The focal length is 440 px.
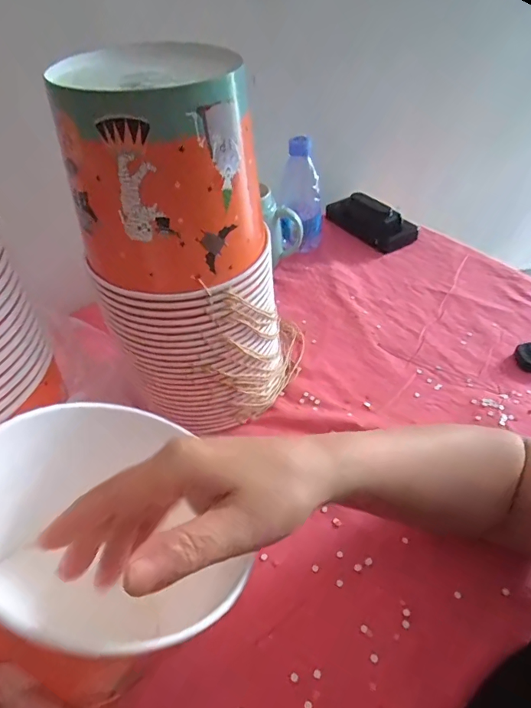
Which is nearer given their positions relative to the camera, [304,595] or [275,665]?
[275,665]

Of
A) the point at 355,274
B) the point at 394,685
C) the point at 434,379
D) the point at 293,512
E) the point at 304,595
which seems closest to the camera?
the point at 293,512

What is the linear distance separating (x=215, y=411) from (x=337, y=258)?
0.36 meters

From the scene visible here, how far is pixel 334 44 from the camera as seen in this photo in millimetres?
534

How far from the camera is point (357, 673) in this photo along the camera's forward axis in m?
0.31

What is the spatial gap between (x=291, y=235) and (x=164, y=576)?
57.1cm

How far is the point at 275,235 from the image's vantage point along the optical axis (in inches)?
25.56

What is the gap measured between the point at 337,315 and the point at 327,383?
0.12 m

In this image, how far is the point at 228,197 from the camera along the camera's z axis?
1.019 feet

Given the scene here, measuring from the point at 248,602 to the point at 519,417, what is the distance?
0.32 meters

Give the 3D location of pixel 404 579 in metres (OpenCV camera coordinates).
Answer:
(0.111, 0.179, 0.349)

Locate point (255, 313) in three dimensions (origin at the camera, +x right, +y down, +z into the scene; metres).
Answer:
(-0.009, -0.036, 0.382)

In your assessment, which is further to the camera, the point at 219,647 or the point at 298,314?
the point at 298,314

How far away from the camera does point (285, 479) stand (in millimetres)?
211

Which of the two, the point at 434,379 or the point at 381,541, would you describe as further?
the point at 434,379

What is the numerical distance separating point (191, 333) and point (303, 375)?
186mm

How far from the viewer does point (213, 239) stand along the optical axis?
316 mm

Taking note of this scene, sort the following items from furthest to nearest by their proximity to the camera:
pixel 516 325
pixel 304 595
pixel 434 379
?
pixel 516 325 > pixel 434 379 > pixel 304 595

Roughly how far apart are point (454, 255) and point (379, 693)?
581mm

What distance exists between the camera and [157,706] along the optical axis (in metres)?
0.29

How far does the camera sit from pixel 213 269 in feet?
1.07

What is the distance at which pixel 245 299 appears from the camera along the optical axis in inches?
14.16

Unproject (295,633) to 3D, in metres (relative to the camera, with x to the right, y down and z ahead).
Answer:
(0.023, 0.209, 0.328)
